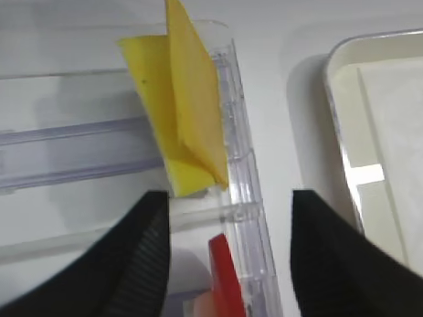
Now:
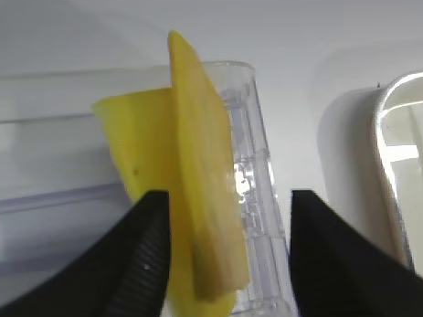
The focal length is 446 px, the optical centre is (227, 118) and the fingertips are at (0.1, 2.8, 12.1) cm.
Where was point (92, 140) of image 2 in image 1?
[114, 88]
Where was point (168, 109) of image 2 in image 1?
[165, 48]
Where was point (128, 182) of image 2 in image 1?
[139, 88]
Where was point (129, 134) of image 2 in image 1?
[139, 57]
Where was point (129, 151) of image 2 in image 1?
[139, 69]
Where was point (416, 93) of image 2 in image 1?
[358, 54]
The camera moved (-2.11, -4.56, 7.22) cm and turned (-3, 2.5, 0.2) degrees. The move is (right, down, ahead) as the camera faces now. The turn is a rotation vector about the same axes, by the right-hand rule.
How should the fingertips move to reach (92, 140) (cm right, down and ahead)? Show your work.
Match in image 1: (114, 88)
Lens distortion: small
Without the rotation = (114, 88) rotated by (3, -2.5, -0.2) degrees = (92, 64)
Disparity in y = 64 - 140 = -76 px
Pixels from centre = 64 - 118 = -54 px
Depth = (focal length * move down - pixels from centre * move ahead) / disparity = (446 * (-4.56) - (-54) * 7.22) / (-76) = (-2033.76 - (-389.88)) / (-76) = -1643.88 / (-76) = 21.6 cm
Right of the camera = (x - centre x) * depth / focal length = (92 - 227) * 21.6 / 446 = -6.5 cm
Down from the camera = (y - centre y) * depth / focal length = (140 - 118) * 21.6 / 446 = 1.1 cm
Offset = (right, down, depth) - fingertips = (-6.5, 1.1, 21.6) - (0.1, 2.8, 12.1) = (-6.6, -1.7, 9.5) cm
If I closed now, would that point be between the fingertips? no
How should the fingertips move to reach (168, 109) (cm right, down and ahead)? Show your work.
Match in image 1: (165, 48)
Lens distortion: small
Without the rotation = (165, 48) rotated by (3, -2.5, -0.2) degrees = (144, 24)
Disparity in y = 24 - 109 = -85 px
Pixels from centre = 24 - 118 = -94 px
Depth = (focal length * move down - pixels from centre * move ahead) / disparity = (446 * (-4.56) - (-94) * 7.22) / (-85) = (-2033.76 - (-678.68)) / (-85) = -1355.08 / (-85) = 15.9 cm
Right of the camera = (x - centre x) * depth / focal length = (168 - 227) * 15.9 / 446 = -2.1 cm
Down from the camera = (y - centre y) * depth / focal length = (109 - 118) * 15.9 / 446 = -0.3 cm
Offset = (right, down, depth) - fingertips = (-2.1, -0.3, 15.9) - (0.1, 2.8, 12.1) = (-2.2, -3.1, 3.8) cm
If I closed now, would that point be between the fingertips? no
